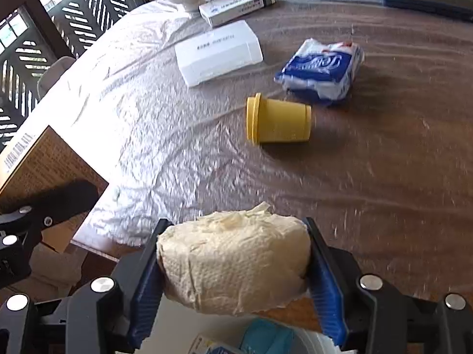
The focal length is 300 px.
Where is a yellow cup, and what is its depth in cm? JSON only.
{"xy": [271, 121], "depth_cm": 19.3}
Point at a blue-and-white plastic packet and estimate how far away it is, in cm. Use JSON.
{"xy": [320, 73], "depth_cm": 20.7}
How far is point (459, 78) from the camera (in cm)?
20.7
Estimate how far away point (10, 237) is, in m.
0.10
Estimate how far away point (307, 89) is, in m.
0.22
